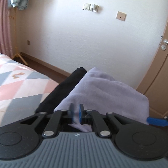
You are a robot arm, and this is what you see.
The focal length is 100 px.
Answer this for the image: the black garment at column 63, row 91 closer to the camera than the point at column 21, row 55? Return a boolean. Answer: true
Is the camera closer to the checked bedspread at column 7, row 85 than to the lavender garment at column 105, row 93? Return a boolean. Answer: false
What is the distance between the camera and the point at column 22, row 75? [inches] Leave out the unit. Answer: 16.9
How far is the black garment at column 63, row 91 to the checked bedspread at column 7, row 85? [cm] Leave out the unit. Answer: 33.6
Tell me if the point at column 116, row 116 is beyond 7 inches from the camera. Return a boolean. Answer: false
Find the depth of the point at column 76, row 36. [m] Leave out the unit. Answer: 0.981
